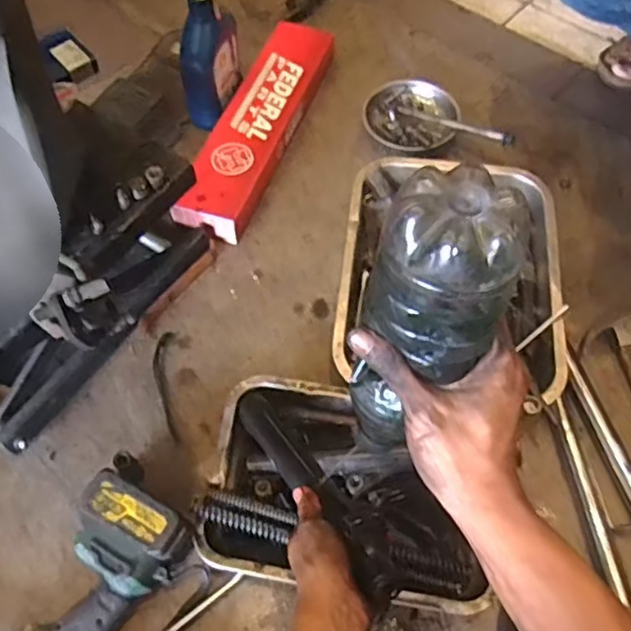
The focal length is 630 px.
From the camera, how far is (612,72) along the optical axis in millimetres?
1126

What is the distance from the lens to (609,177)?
3.322 ft

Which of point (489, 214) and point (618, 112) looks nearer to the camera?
point (489, 214)

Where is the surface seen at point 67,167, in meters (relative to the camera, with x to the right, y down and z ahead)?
(-0.241, -0.144, 0.616)

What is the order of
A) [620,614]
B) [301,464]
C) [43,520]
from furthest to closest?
1. [43,520]
2. [301,464]
3. [620,614]

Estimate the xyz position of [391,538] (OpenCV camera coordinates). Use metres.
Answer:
(0.081, 0.239, 0.679)

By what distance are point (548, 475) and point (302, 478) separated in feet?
1.031

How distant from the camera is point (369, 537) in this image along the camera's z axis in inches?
20.82

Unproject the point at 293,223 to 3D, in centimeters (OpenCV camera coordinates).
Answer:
(-3.3, -13.8, 95.1)

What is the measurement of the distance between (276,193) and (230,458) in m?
0.437

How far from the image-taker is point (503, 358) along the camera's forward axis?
35.8cm

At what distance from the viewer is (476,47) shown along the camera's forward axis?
1170mm

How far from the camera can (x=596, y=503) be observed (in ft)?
2.310

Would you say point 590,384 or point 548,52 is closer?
point 590,384

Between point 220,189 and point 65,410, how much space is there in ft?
1.210

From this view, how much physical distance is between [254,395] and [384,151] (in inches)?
19.41

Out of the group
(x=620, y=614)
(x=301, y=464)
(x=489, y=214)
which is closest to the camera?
(x=489, y=214)

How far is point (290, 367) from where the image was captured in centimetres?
81.8

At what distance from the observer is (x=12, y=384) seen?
30.50 inches

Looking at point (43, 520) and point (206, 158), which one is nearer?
point (43, 520)

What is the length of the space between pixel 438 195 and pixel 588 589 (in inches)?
8.86

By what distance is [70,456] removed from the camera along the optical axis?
764mm

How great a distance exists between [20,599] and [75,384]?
0.816 feet
